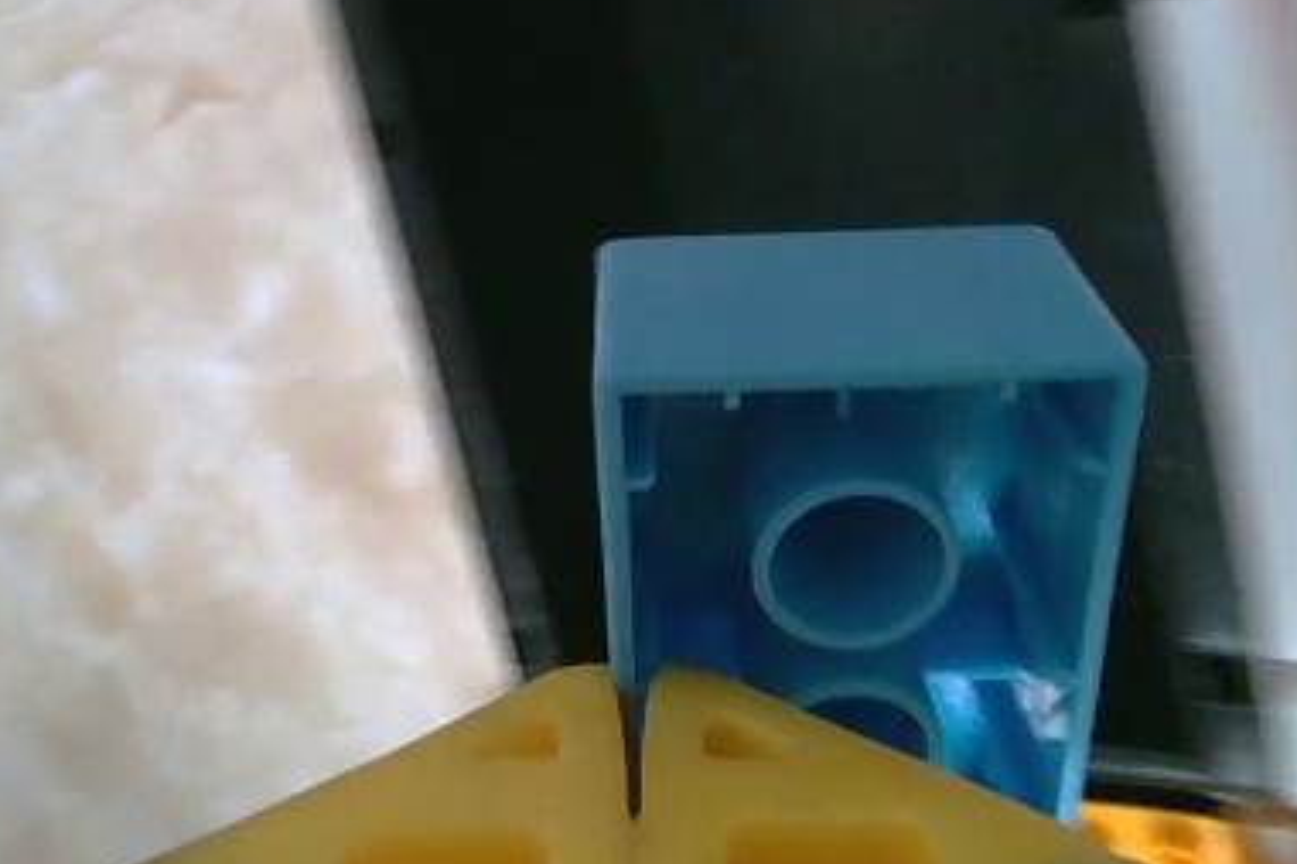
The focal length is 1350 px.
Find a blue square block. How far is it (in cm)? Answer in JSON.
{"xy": [865, 432], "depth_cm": 9.7}
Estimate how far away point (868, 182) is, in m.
0.258
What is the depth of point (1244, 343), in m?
0.158
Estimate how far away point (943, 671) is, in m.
0.102
